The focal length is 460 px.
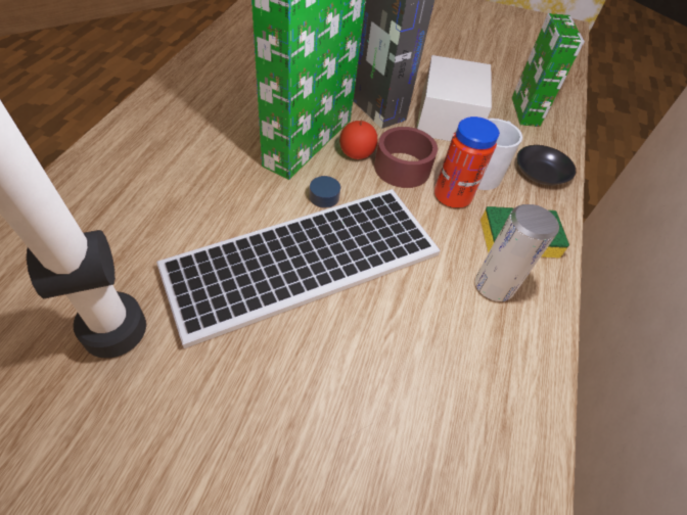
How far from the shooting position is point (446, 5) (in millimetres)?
1142

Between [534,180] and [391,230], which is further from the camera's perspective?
[534,180]

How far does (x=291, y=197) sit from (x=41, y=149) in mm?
1546

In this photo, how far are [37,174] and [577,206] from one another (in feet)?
2.36

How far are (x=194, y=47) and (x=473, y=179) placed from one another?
2.128 ft

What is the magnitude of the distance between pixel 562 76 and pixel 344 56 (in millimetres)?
374

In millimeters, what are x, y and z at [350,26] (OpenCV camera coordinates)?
(9, -331, 658)

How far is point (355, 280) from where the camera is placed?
1.955ft

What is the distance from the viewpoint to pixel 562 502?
0.47 meters

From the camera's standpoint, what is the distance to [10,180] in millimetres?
302

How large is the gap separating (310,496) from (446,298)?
292 millimetres

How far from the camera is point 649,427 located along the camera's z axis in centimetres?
88.7

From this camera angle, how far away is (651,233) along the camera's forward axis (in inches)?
44.28

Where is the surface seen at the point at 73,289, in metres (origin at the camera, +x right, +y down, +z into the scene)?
(-0.253, 0.030, 0.416)

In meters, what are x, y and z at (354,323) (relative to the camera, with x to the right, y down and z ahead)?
(0.013, 0.082, 0.572)

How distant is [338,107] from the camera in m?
0.75

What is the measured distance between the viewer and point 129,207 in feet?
2.14

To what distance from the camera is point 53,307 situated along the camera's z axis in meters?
0.55

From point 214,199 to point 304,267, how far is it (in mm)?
192
